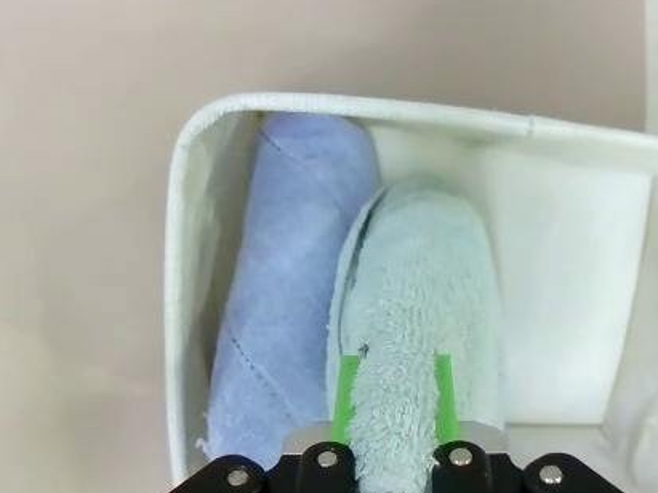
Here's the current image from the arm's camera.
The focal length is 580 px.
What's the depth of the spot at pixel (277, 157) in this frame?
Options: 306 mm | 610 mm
306 mm
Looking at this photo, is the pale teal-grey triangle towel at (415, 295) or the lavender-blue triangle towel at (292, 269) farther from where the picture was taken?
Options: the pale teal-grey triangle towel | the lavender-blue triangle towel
the lavender-blue triangle towel
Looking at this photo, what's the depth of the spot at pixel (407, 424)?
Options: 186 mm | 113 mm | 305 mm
113 mm
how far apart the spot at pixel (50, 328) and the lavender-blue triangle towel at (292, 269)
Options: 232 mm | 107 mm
232 mm
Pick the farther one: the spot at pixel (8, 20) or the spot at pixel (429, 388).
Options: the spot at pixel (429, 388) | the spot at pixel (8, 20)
the spot at pixel (8, 20)
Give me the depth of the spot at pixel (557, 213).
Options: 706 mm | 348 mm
348 mm
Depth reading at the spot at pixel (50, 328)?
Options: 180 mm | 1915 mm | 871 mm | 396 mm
396 mm
